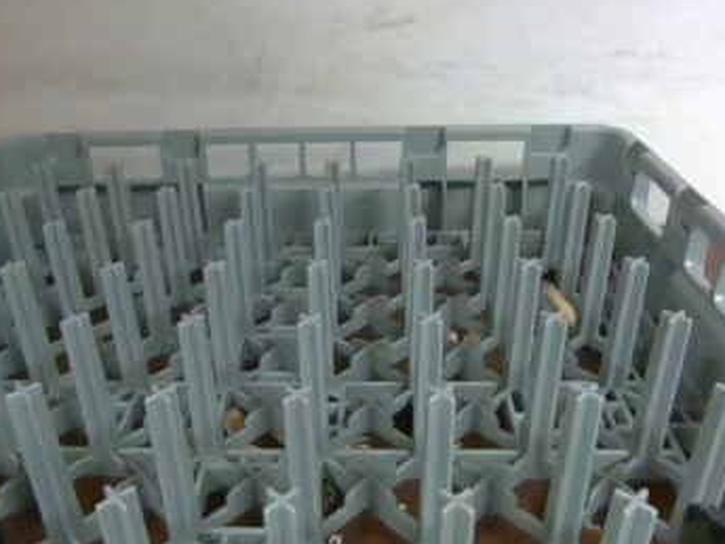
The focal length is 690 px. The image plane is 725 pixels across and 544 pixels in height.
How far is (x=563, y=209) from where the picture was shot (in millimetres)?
529

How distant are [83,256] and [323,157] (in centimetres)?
20.3

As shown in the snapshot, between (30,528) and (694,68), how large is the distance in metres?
0.560

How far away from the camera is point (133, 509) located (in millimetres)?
205

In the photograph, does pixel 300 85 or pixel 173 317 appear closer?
pixel 173 317

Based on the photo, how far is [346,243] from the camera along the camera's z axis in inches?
21.53

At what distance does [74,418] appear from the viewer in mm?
358

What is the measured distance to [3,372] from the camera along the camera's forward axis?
39.6 centimetres

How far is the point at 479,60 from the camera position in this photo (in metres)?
0.567

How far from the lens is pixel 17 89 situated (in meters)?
0.608

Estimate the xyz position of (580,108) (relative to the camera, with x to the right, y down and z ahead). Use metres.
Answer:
(0.180, -0.135, 0.576)

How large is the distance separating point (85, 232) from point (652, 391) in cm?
39.9

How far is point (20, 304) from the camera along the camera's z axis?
1.181 ft

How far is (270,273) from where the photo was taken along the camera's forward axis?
507mm

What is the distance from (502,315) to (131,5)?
1.308ft

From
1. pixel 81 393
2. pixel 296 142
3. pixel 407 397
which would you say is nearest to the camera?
pixel 81 393

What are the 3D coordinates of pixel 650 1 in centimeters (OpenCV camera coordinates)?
(22.1, -20.8, 53.7)

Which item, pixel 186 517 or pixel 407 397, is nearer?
pixel 186 517

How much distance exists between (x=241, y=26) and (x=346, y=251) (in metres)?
0.211

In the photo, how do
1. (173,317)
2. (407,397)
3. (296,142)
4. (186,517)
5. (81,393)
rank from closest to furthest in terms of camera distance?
(186,517), (81,393), (407,397), (173,317), (296,142)

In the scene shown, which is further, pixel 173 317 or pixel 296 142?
pixel 296 142

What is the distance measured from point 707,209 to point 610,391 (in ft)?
0.370

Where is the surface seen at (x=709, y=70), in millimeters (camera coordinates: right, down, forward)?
(276, -160, 555)
